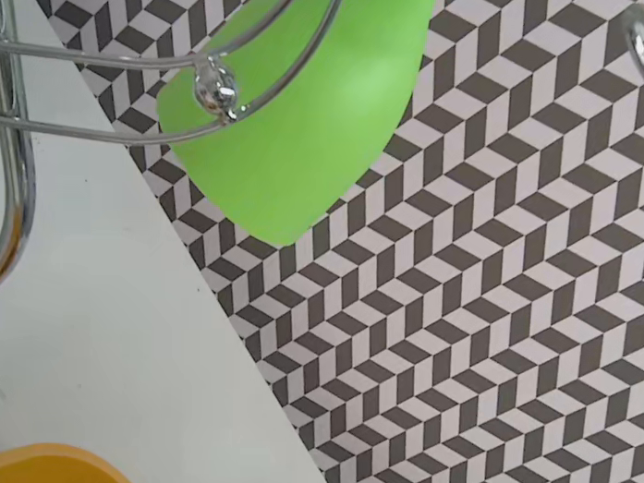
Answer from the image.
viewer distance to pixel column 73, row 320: 0.41 m
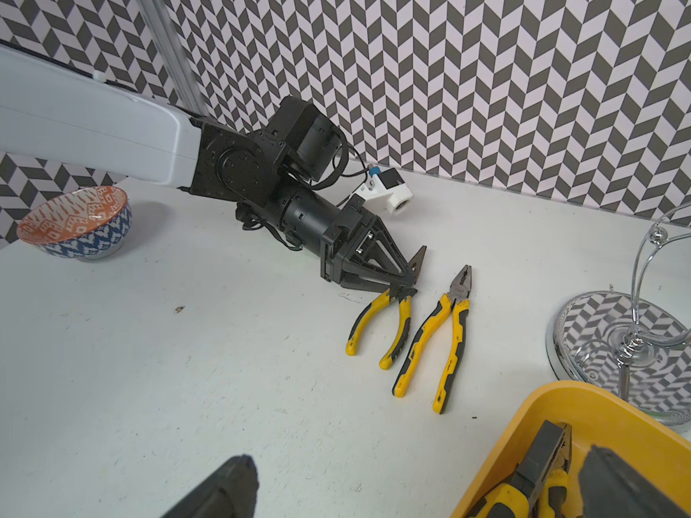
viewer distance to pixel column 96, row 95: 0.27 m
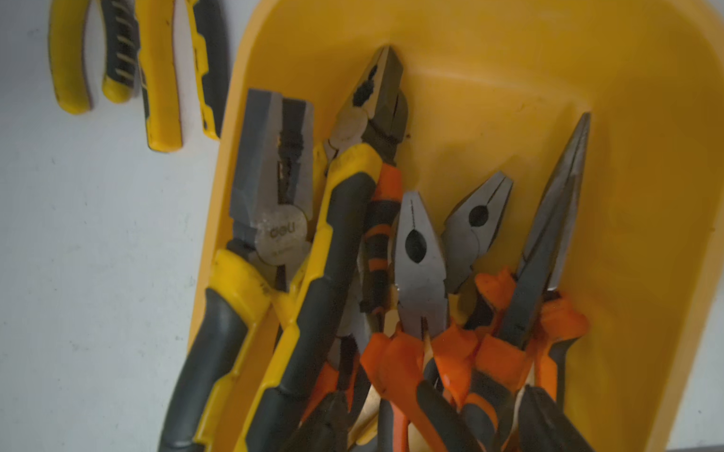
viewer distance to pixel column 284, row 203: 0.11 m
